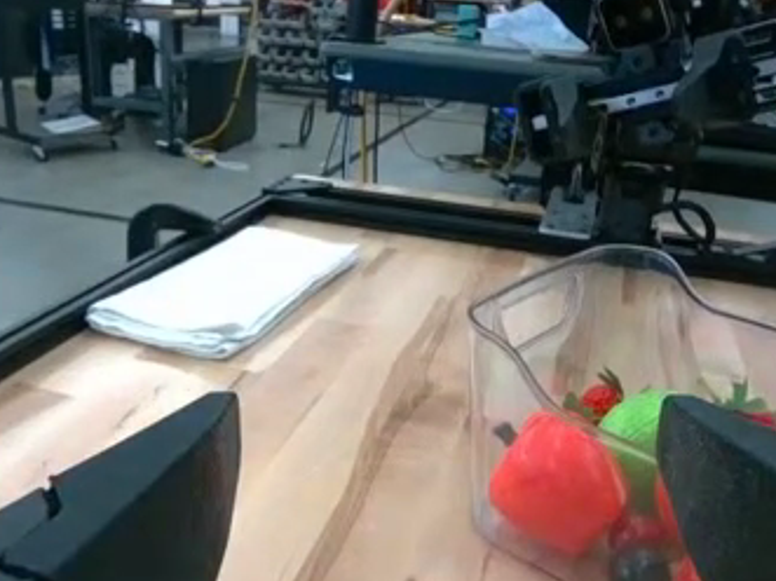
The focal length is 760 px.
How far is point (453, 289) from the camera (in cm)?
65.3
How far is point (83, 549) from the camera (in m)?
0.063
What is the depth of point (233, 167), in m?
3.834
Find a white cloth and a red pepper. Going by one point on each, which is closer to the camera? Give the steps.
White cloth: pixel (202, 310), depth: about 58.6 cm
Red pepper: pixel (556, 488), depth: about 33.9 cm
Comparison: 33.9 < 58.6
Closer to the camera: red pepper
